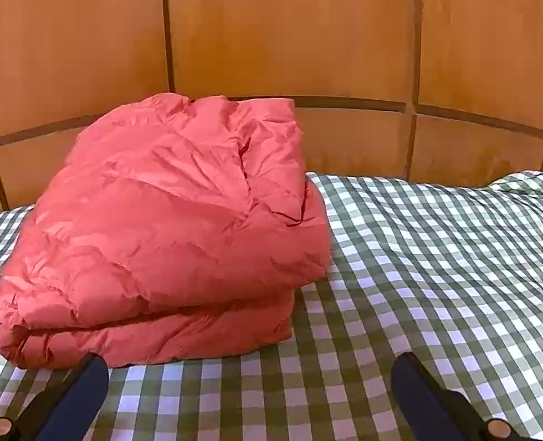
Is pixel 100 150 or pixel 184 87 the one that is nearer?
pixel 100 150

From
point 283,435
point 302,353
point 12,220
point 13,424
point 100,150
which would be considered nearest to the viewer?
point 13,424

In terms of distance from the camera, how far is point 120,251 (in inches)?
8.30

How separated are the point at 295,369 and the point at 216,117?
241 millimetres

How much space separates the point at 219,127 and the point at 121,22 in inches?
13.39

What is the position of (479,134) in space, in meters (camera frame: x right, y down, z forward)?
(0.441, -0.196, 0.614)

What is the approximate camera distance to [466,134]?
614mm

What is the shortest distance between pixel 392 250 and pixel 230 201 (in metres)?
0.204

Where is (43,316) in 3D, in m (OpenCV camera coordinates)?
(-0.142, 0.056, 0.172)

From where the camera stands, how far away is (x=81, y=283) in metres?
0.191

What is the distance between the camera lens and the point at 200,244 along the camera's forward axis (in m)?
0.220

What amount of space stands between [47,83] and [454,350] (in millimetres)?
681

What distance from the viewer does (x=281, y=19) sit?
48.7cm

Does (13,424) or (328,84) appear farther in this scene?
(328,84)

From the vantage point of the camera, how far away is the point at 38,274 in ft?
0.650

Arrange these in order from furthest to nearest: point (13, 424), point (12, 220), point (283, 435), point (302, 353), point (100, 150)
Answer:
1. point (12, 220)
2. point (100, 150)
3. point (302, 353)
4. point (283, 435)
5. point (13, 424)

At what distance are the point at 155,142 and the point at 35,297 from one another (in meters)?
0.177

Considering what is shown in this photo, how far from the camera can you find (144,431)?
0.165 meters

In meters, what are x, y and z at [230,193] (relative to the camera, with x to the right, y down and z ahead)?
(-0.030, -0.020, 0.252)

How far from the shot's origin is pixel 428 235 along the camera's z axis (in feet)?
1.309

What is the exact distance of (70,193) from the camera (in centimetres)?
25.2

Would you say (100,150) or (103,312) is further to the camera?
(100,150)

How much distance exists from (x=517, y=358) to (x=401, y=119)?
48.3 cm
